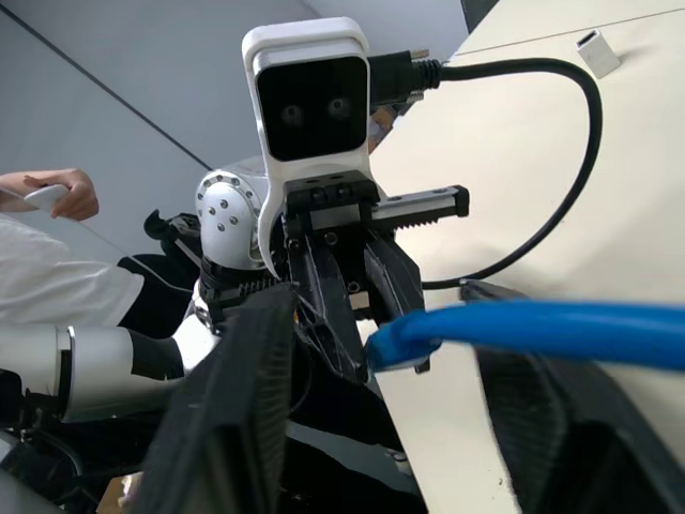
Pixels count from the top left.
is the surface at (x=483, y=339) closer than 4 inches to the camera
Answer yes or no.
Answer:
Yes
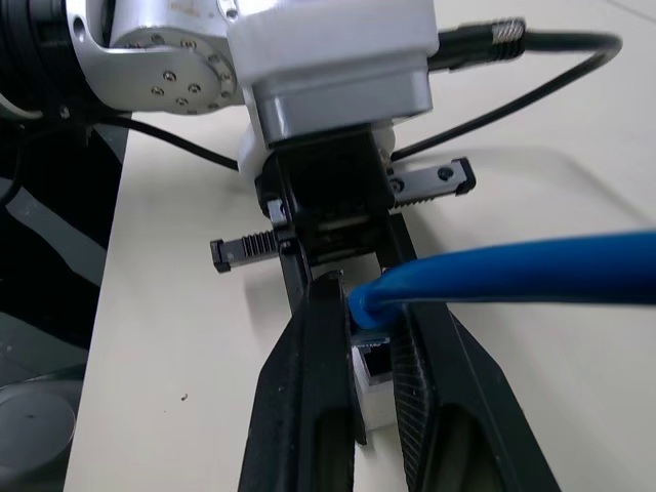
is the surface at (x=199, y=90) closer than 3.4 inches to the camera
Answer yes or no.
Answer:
No
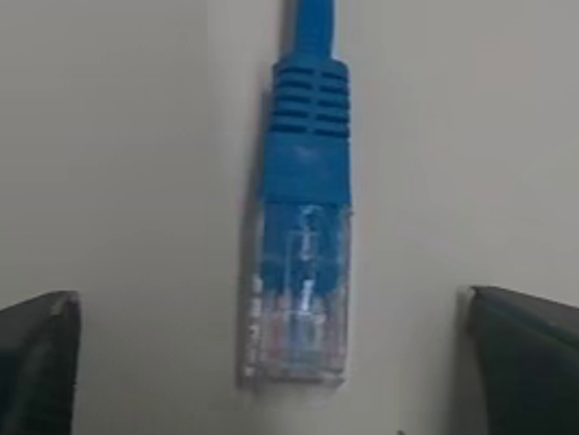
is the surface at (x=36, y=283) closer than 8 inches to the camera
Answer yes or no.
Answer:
Yes
